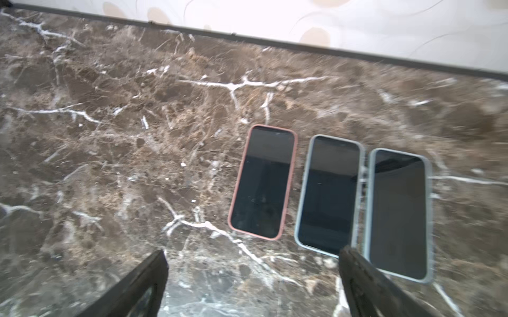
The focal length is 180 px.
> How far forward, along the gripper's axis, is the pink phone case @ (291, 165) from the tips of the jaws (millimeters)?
170 millimeters
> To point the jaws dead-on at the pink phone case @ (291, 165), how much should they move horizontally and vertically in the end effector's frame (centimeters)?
right: 5.9 centimeters; down: 4.3 centimeters
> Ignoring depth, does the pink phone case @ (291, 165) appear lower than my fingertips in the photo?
no
